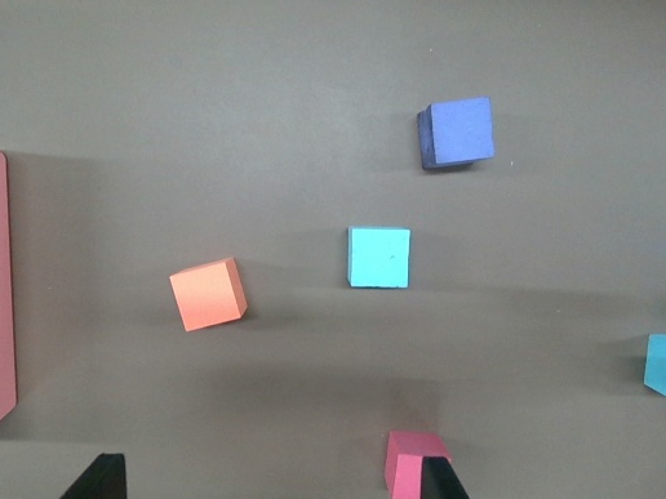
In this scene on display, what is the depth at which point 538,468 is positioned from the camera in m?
0.61

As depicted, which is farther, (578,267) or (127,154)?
(578,267)

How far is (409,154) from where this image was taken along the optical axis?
0.56m

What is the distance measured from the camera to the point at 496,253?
0.58 m

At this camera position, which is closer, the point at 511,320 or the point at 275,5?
the point at 275,5

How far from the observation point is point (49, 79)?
1.764ft

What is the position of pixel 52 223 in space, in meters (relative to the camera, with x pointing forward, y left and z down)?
(0.551, 0.318, -0.029)

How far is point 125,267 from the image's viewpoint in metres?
0.56

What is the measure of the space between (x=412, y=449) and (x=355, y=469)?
0.09 meters

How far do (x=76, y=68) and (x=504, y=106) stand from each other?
1.535 ft

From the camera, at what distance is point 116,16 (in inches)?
21.11

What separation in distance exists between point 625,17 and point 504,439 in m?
0.49

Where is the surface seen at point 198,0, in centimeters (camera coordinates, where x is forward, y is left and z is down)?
(53.9, 14.4, -26.5)

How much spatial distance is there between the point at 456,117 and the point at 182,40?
30.1 centimetres

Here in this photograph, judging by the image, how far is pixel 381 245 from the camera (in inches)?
20.16

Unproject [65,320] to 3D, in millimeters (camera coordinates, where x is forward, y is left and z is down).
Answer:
(561, 312, 83)

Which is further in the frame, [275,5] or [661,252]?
[661,252]

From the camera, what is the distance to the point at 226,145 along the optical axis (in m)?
0.55

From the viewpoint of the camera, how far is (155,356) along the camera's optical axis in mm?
570

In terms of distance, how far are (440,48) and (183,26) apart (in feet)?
0.91

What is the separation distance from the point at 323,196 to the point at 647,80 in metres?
0.38
